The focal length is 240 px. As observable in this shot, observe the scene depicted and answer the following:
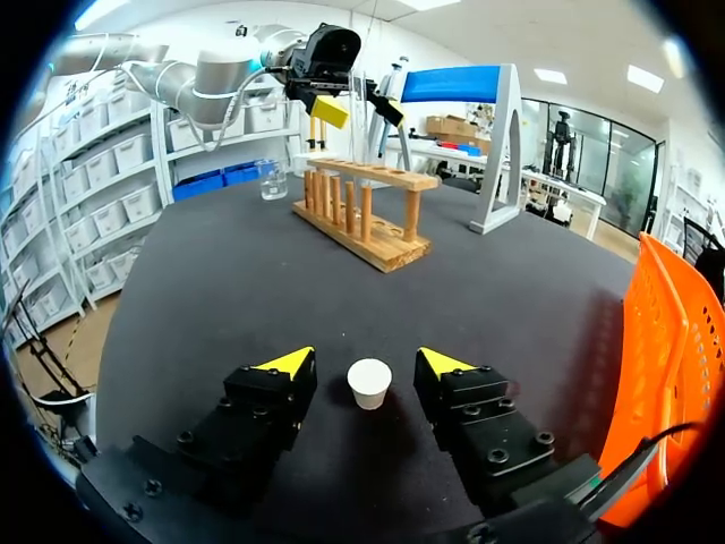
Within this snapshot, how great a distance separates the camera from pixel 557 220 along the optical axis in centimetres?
225.7

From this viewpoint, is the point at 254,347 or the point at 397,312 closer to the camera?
the point at 254,347

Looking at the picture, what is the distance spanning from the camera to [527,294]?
0.193 metres

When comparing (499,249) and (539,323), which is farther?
(499,249)

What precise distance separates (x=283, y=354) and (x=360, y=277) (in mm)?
106

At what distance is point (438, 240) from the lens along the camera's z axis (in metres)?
0.291

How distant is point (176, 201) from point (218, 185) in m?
0.359

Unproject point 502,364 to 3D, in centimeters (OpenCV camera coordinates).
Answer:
(9.1, 6.7, 13.2)

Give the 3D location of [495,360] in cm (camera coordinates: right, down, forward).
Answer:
(8.6, 6.5, 13.5)

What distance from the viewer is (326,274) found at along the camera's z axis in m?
0.228

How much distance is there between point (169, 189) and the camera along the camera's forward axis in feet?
4.093

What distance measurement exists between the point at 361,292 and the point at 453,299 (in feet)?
0.260

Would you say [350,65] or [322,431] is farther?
[350,65]

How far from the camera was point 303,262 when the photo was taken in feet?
0.812

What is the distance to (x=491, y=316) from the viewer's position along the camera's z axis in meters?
0.172

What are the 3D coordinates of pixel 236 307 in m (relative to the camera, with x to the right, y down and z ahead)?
(-0.114, 0.037, 0.183)

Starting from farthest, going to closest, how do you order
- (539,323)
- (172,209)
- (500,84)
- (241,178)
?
(241,178) > (172,209) > (500,84) > (539,323)

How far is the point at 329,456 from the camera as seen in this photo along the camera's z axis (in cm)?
8.9

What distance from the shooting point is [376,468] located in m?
0.084

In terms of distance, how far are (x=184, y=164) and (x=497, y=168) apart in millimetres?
2415

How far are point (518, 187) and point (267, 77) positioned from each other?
195.8 centimetres

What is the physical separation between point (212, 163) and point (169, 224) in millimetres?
1937

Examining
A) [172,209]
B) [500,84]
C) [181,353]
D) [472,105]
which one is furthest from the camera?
[472,105]
